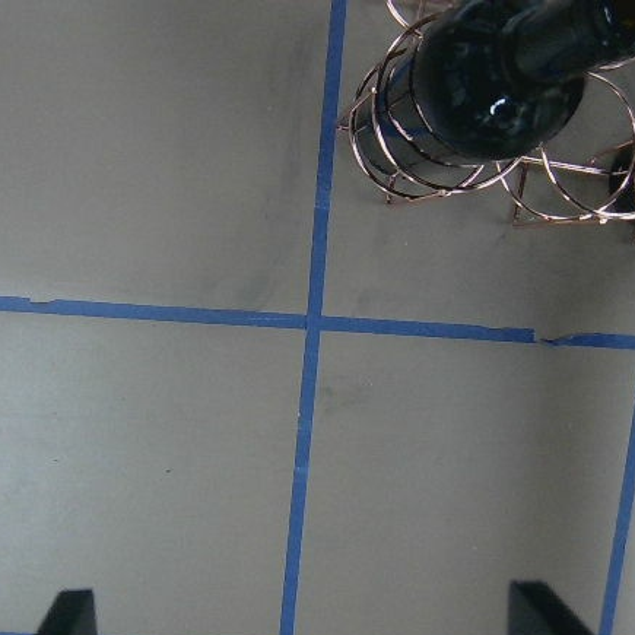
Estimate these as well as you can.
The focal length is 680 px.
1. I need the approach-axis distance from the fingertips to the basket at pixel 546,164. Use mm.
218 mm
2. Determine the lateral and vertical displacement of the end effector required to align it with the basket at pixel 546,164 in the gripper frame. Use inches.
right 5.9 in; up 5.5 in
